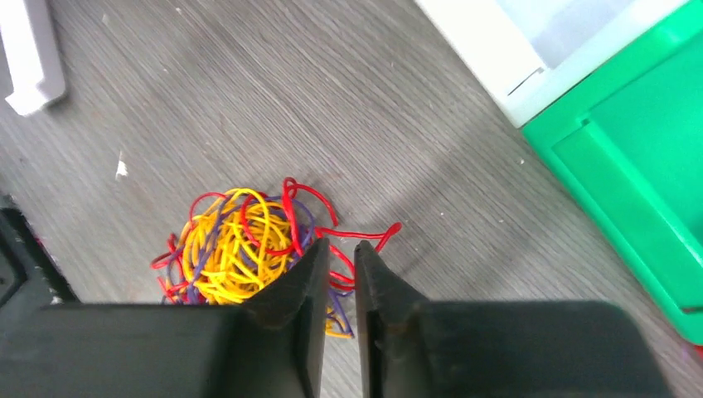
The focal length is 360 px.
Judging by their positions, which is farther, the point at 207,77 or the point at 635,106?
the point at 207,77

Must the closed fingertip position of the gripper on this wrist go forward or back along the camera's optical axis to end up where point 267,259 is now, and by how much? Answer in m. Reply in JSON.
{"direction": "forward", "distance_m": 0.034}

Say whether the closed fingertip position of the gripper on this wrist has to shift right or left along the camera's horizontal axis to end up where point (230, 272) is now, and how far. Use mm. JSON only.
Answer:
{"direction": "left", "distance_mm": 55}

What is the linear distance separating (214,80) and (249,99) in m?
0.033

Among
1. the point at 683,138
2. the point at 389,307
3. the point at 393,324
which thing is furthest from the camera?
the point at 683,138

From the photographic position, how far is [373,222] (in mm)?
223

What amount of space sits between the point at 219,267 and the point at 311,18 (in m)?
0.169

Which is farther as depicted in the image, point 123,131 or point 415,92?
point 123,131

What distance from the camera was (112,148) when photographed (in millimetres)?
279

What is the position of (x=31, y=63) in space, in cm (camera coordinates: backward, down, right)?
(-27.5, -10.9, -24.4)

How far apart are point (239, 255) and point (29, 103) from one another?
0.232 m

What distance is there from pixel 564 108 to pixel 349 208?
0.126m

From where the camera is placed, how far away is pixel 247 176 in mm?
246

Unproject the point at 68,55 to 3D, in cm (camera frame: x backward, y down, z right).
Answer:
(-29.3, -12.2, -23.0)

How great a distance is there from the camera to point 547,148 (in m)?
0.167

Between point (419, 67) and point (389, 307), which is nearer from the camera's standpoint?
point (389, 307)

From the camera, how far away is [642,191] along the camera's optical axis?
0.147 metres

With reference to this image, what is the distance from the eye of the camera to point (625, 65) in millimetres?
130

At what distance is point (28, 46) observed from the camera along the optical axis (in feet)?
0.907

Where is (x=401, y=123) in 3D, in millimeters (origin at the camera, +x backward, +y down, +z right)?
(-219, -49, 33)

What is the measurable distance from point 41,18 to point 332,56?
250 millimetres

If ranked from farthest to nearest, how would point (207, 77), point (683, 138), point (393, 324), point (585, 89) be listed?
point (207, 77), point (683, 138), point (585, 89), point (393, 324)

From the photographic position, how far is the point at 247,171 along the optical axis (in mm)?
246

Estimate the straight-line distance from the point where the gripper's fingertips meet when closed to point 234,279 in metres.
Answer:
0.064

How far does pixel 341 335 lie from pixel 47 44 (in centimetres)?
32.3

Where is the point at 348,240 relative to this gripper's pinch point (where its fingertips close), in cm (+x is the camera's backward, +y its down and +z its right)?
(-7.7, 0.5, 0.4)

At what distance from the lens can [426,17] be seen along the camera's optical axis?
0.216m
